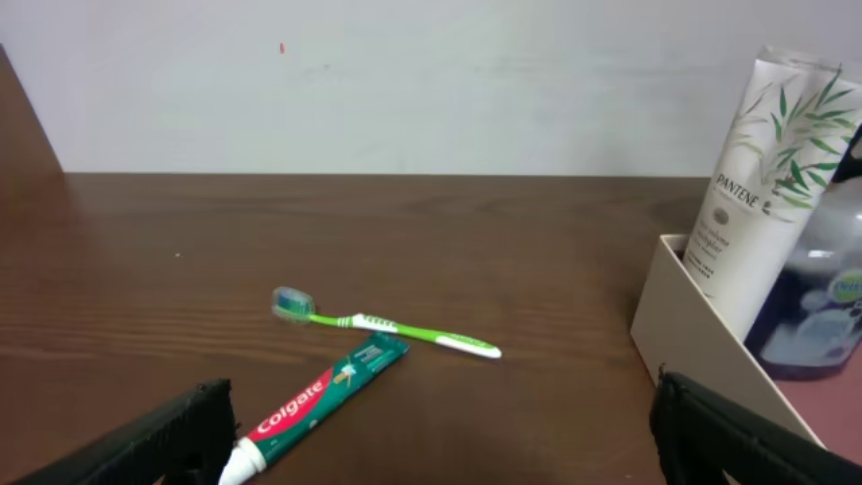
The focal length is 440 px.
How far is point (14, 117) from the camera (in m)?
0.57
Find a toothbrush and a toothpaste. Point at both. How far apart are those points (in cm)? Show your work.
Toothbrush: pixel (291, 302), depth: about 35.6 cm
Toothpaste: pixel (279, 431), depth: about 25.5 cm
Difference across the image: about 6.7 cm
Depth difference = 35.6 - 25.5 = 10.1 cm
Distance = sqrt(difference across the image^2 + depth difference^2) = sqrt(6.7^2 + 10.1^2) = 12.1 cm
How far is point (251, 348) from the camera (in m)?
0.34
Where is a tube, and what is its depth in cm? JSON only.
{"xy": [795, 125], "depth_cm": 20.9}
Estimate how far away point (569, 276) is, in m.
0.41
